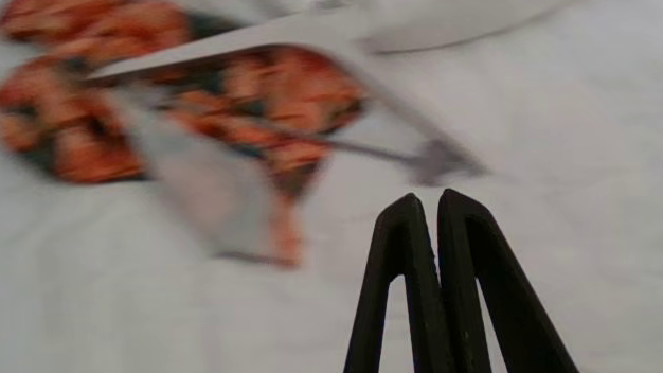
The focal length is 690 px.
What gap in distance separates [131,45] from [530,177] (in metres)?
0.470

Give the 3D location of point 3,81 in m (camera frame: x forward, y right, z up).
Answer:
(0.757, -0.347, 0.110)

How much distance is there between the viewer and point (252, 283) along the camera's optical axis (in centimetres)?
64.3

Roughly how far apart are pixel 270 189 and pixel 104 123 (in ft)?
0.636

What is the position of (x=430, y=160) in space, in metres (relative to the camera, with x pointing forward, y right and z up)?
(0.746, 0.108, 0.027)

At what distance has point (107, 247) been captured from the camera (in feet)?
2.191

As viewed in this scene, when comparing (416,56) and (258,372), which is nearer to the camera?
(258,372)

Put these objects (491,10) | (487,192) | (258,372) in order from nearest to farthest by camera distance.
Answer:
1. (258,372)
2. (487,192)
3. (491,10)

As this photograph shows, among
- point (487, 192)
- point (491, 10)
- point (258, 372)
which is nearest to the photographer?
point (258, 372)

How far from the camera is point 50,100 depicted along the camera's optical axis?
0.721 m

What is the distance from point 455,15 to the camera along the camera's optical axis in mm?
825

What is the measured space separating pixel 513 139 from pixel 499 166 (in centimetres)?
4.7

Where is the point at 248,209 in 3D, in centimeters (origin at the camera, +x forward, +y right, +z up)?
(67.7, -8.1, -2.4)

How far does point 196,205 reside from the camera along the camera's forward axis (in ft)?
2.241

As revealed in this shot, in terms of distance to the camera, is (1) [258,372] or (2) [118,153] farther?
(2) [118,153]

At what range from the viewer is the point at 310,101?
784 millimetres

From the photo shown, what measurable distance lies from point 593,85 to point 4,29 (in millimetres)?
701

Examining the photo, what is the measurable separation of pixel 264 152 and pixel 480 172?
231mm

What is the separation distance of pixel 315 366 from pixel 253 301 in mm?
87

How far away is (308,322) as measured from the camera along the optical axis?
613mm

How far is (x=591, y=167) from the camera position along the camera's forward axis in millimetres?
730

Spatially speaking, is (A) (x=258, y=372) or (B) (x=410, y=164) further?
(B) (x=410, y=164)

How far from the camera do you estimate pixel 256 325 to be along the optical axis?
24.05 inches
